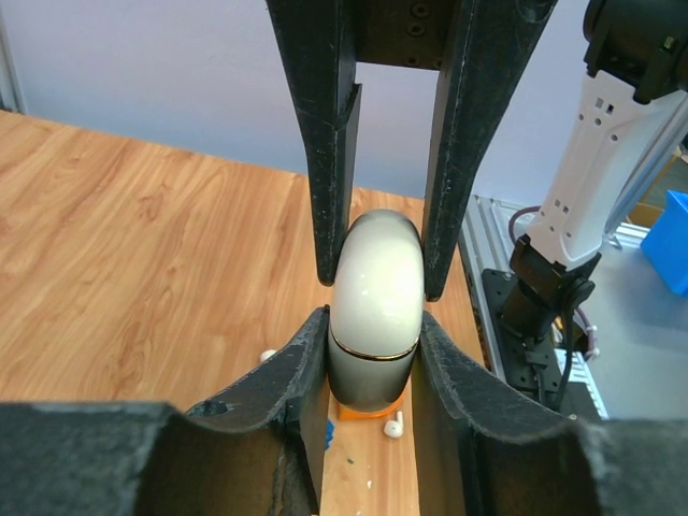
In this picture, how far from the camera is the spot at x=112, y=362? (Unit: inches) Approx. 17.4in
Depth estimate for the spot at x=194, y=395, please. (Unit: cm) Approx. 43.3cm
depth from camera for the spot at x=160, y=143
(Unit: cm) Approx. 78.9cm
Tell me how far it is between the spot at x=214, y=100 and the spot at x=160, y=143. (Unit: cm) Approx. 12.5cm
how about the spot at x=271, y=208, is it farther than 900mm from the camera No
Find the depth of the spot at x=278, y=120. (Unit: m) Approx. 0.753m
